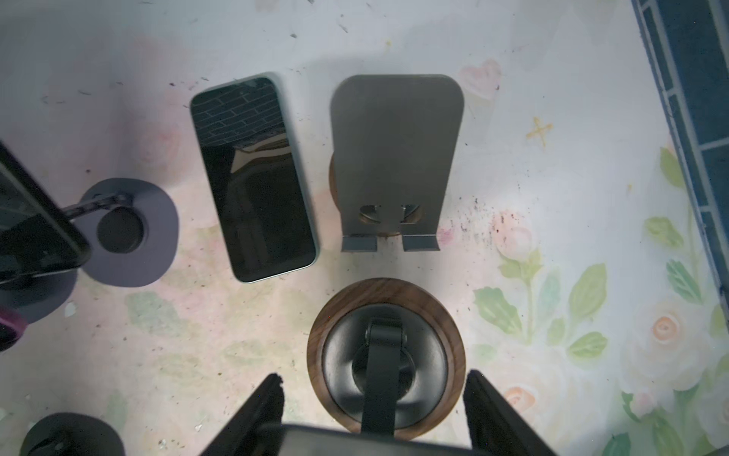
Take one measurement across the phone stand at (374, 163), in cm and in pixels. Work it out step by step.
Physical size ≈ 6.8 cm
Opposite edges: (333, 163), (450, 163)
Apparent size = 450 - 333 = 117 px
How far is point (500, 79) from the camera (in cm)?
22.8
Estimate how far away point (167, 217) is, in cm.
21.3
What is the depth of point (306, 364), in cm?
21.9
